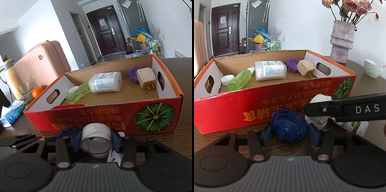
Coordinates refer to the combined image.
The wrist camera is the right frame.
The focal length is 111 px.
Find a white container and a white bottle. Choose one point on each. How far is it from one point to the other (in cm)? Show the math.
White container: pixel (270, 71), depth ≈ 27.8 cm
White bottle: pixel (355, 126), depth ≈ 14.5 cm
Offset across the image ≈ 19.2 cm
Depth offset = 27.8 − 14.5 = 13.3 cm
Straight-line distance = √(offset across the image² + depth offset²) = √(19.2² + 13.3²) = 23.4 cm
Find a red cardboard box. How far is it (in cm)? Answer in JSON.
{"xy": [233, 112], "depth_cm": 13.7}
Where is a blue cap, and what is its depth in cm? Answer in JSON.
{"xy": [289, 126], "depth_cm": 14.9}
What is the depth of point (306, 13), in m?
1.006
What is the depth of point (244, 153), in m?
0.126
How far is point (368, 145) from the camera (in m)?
0.062
